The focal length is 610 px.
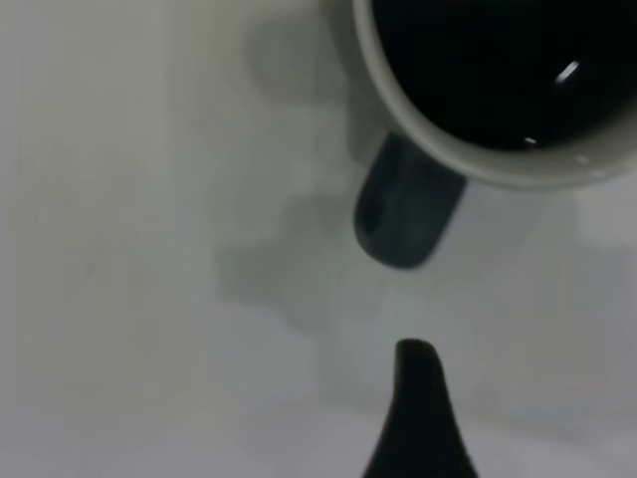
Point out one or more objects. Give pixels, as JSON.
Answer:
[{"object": "handle", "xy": [403, 214]}]

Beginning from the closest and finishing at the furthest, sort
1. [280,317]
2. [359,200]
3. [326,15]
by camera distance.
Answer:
[326,15]
[359,200]
[280,317]

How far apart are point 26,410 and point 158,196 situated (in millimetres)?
128

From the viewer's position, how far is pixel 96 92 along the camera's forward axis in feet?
0.761

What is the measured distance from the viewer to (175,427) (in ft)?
0.932

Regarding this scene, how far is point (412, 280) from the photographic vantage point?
251 millimetres

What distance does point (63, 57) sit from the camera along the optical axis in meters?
0.228

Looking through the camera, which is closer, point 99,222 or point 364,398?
point 99,222

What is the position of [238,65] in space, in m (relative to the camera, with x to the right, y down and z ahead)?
(-0.032, -0.067, 0.225)

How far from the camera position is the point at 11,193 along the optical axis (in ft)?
0.815

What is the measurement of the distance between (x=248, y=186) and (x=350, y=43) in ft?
0.219

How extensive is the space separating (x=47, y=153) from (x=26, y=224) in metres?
0.033

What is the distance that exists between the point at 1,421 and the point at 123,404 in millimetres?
61

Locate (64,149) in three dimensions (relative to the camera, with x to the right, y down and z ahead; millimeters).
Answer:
(-102, -38, 241)

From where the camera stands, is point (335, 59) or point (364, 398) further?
point (364, 398)

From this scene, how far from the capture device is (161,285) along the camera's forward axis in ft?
0.847

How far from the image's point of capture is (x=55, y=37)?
0.226 meters

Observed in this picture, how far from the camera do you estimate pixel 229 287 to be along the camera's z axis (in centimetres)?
25.7
